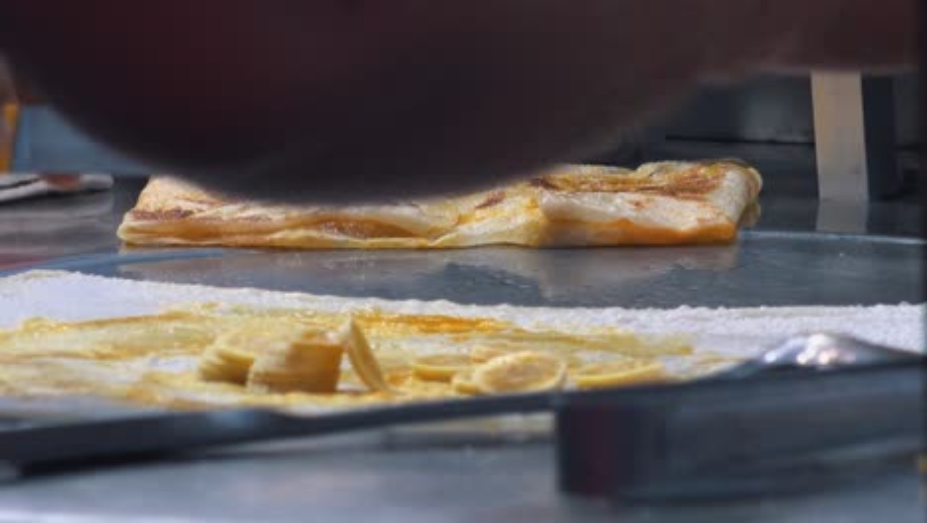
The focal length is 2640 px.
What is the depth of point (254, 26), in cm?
34.4
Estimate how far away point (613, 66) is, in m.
0.35
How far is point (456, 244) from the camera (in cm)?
73.1
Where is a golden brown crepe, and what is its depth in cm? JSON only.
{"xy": [470, 214], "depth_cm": 75.8}
